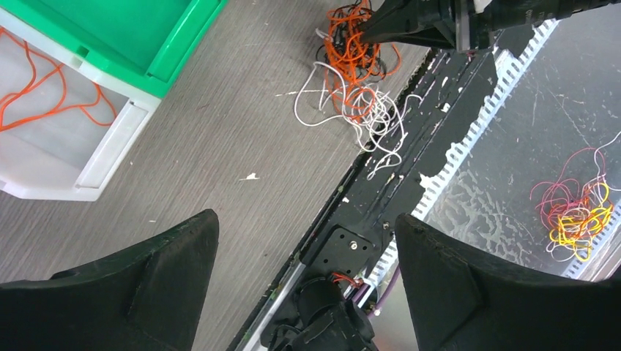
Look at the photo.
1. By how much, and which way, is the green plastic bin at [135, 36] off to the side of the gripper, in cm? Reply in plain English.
To be in line with the green plastic bin at [135, 36], the fingertips should slide 16.5 cm left.
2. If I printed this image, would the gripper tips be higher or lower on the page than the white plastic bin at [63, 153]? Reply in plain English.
In the image, the gripper tips appear lower than the white plastic bin at [63, 153].
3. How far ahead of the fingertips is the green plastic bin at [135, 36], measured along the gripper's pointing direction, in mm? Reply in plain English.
The axial distance from the jaws to the green plastic bin at [135, 36] is 213 mm.
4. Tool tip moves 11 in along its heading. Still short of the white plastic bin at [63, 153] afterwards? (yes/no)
no
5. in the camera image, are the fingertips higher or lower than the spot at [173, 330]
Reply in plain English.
The fingertips are higher in the camera image.
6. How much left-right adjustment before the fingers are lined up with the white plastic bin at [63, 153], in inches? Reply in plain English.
The side offset from the fingertips to the white plastic bin at [63, 153] works out to 9.5 in left.
